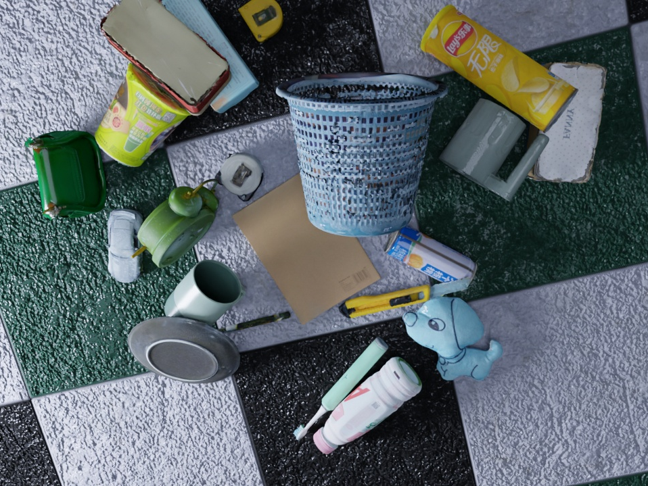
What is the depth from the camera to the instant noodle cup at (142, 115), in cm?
91.2
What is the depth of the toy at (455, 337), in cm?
97.5
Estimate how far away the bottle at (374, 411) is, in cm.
100.0
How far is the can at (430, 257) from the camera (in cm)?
94.9
